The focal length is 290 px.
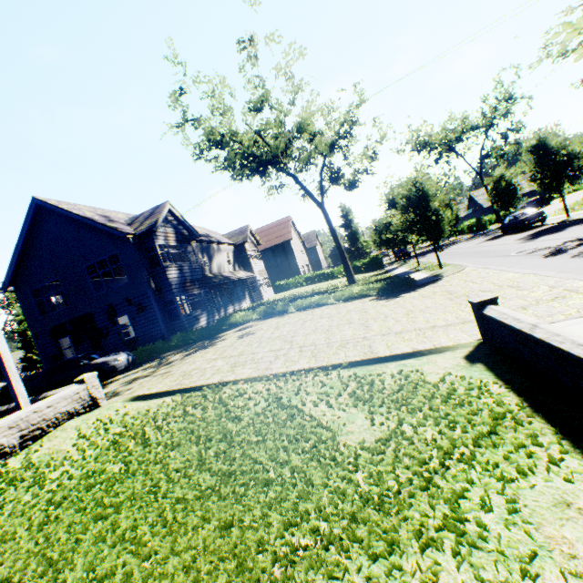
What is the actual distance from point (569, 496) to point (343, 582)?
2.17m

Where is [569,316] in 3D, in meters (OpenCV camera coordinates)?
(5.75, 0.52, 6.02)

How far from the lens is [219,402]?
667 centimetres

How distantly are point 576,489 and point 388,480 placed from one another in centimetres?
169

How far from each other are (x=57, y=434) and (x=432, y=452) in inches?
336

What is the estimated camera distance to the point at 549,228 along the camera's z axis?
21.0 m

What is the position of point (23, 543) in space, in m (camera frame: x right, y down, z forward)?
(-3.56, 3.34, 3.87)

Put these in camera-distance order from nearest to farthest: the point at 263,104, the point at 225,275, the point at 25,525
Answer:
the point at 25,525 → the point at 263,104 → the point at 225,275

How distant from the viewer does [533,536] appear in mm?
2379

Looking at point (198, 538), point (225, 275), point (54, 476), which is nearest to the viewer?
point (198, 538)

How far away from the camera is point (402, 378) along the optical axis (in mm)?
5789

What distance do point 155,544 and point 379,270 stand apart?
36161 millimetres

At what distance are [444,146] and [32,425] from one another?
56.3m

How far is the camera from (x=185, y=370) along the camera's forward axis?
32.9ft

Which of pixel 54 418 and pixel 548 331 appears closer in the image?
pixel 548 331

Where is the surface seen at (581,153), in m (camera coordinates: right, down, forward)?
(20.78, -9.88, 20.88)

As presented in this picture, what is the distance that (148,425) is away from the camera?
6.43m

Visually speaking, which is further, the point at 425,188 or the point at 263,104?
the point at 263,104

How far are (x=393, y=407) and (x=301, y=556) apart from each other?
2.57 metres

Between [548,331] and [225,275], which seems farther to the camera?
[225,275]

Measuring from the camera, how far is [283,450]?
175 inches

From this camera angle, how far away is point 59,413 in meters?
7.76

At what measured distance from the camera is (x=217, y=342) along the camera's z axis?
46.3 ft
